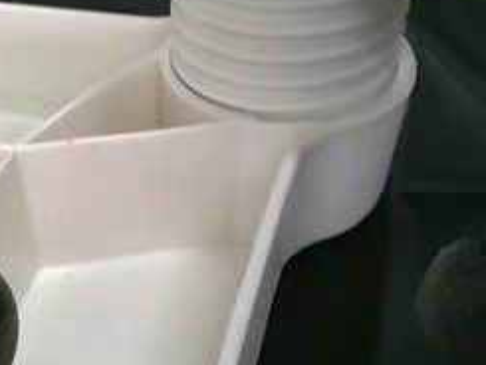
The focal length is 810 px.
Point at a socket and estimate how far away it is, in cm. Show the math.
Pixel: (292, 48)
Edge pixels: (171, 26), (403, 26)
Apparent size = 403 - 171 = 232 px
Actual size: about 4.9 cm
Depth = focal length * actual size / apparent size = 810 * 4.9 / 232 = 17.1 cm
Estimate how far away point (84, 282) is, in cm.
18.0
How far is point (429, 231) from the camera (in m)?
0.194
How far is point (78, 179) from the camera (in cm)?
17.4
